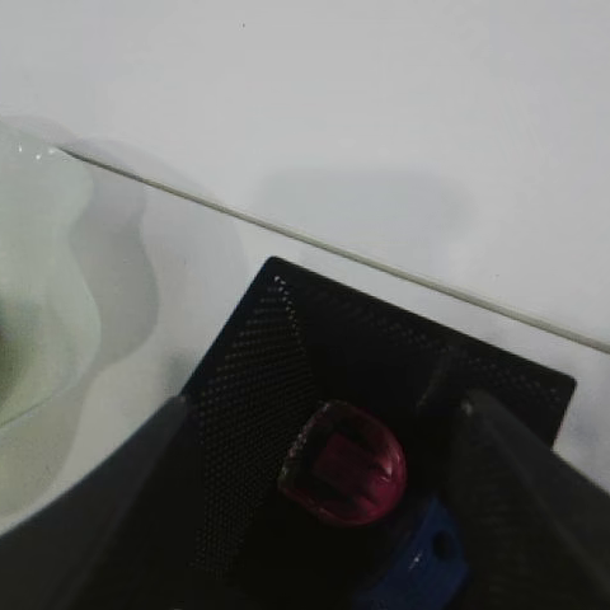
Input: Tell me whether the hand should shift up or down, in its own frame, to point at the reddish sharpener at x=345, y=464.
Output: down
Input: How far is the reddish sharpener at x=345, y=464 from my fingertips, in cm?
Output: 9.2
